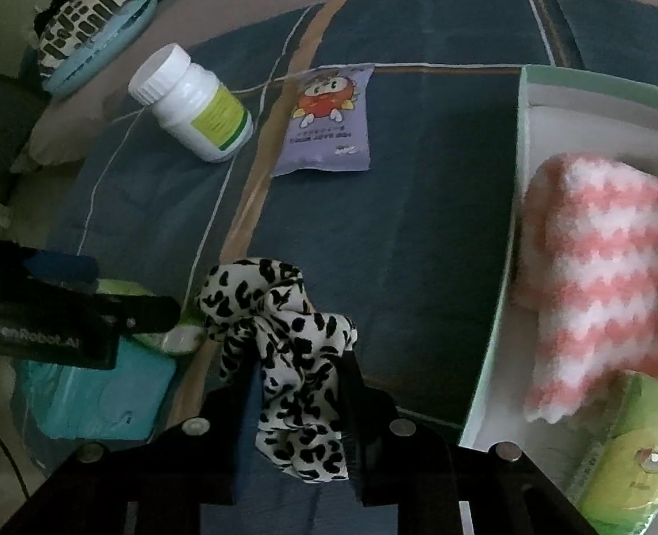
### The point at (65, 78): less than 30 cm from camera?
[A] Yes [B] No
B

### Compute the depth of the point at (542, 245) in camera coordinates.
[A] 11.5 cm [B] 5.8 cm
A

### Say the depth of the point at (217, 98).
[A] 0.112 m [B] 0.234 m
B

